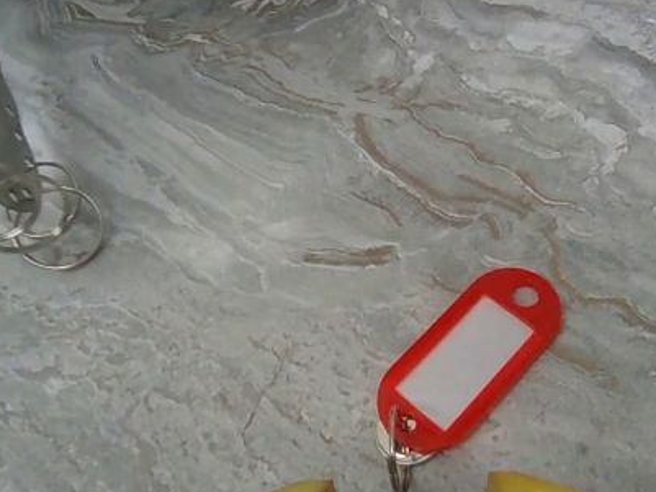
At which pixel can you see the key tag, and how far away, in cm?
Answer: (468, 360), 13.3 centimetres
